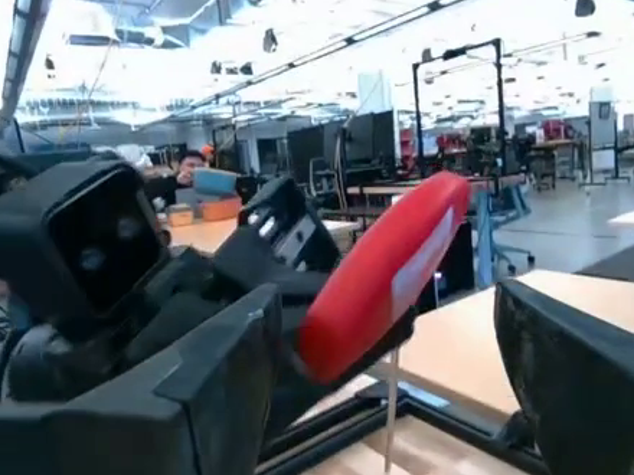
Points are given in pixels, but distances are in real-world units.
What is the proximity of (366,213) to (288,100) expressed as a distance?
2.378 metres

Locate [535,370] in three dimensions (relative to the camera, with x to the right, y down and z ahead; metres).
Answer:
(0.040, 0.025, 0.085)

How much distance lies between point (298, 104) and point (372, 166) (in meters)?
1.632

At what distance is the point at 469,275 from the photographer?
338.4cm

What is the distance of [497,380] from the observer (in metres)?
0.774

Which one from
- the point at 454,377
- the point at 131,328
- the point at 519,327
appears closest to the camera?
the point at 519,327

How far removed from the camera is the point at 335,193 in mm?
3947

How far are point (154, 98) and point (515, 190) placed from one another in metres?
3.684

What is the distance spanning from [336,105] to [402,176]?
1637mm

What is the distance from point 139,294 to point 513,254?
4.199 m

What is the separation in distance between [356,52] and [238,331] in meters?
5.309

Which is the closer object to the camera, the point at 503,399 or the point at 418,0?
the point at 503,399

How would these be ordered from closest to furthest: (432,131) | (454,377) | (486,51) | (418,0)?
(454,377), (486,51), (432,131), (418,0)

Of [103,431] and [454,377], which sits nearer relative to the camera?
[103,431]

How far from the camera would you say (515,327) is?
0.092 metres

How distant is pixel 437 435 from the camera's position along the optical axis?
64.7 cm

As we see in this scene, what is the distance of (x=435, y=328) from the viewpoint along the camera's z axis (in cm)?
103.1

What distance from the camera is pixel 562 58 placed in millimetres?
4797

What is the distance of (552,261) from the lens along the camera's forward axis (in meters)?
3.827

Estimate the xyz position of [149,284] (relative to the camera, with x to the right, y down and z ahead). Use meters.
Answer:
(-0.068, 0.019, 0.195)

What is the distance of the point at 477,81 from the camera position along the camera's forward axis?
3827mm

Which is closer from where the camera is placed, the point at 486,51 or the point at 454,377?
the point at 454,377

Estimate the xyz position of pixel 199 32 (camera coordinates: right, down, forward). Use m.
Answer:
(-1.229, -2.161, 4.927)
